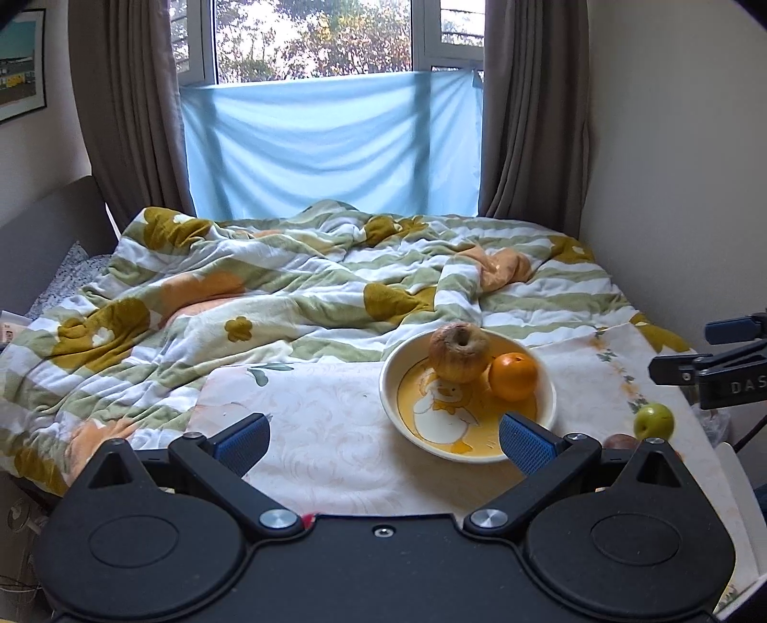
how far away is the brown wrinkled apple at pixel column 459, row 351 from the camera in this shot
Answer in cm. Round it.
38
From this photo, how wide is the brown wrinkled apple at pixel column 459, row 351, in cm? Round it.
7
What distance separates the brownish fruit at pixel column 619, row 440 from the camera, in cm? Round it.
30
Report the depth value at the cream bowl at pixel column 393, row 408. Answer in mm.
368
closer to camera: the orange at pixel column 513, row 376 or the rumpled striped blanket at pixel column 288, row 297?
orange
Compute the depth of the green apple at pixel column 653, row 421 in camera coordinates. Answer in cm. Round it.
31
